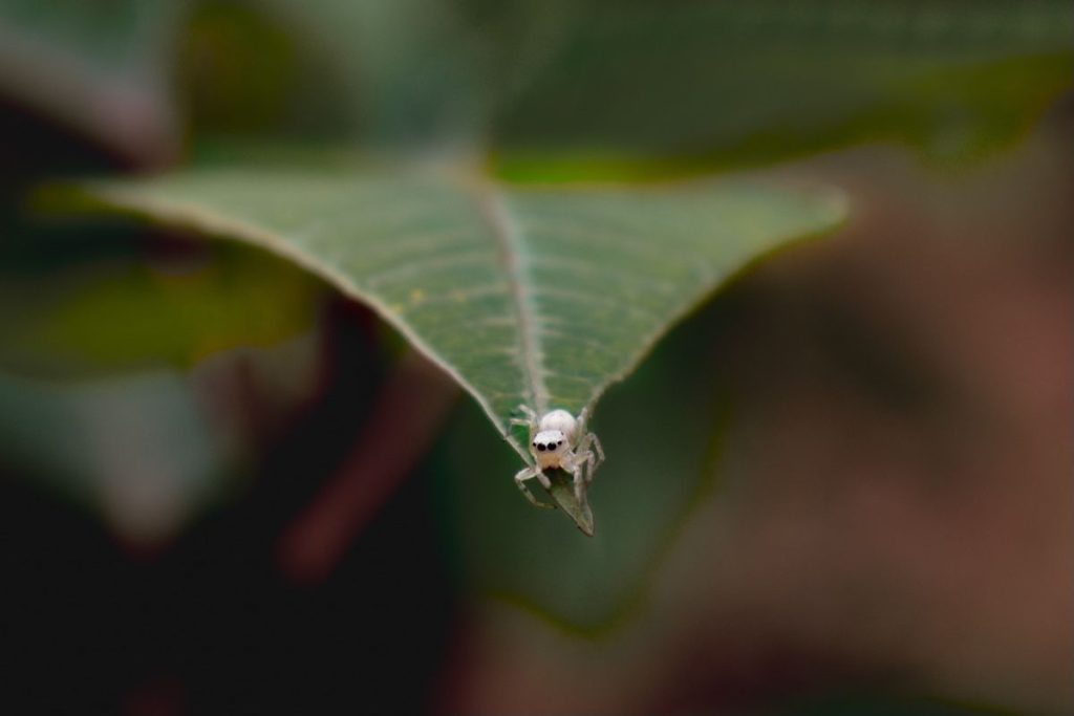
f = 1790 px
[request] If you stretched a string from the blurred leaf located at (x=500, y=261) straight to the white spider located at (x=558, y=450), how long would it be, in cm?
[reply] About 1.8 centimetres
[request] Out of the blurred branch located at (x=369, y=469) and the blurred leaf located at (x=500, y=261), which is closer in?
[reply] The blurred leaf
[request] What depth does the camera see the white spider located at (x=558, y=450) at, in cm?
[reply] About 13.5 centimetres
